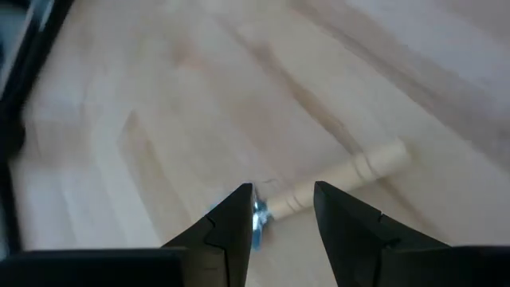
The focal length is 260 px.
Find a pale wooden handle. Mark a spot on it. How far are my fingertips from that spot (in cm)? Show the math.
Where the fingertips would meet: pixel (281, 191), depth ≈ 11.0 cm
Pale wooden handle: pixel (372, 164), depth ≈ 15.2 cm
Ahead = object depth - fingertip depth = 15.2 - 11.0 = 4.2 cm
Right of the fingertips ≈ 5.8 cm
Down from the fingertips ≈ -0.8 cm
Straight-line distance = √(ahead² + right² + down²) = √(4.2² + 5.8² + (-0.8)²) = 7.2 cm
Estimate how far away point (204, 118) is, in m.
0.242
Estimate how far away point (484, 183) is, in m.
0.132
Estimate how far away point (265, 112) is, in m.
0.207
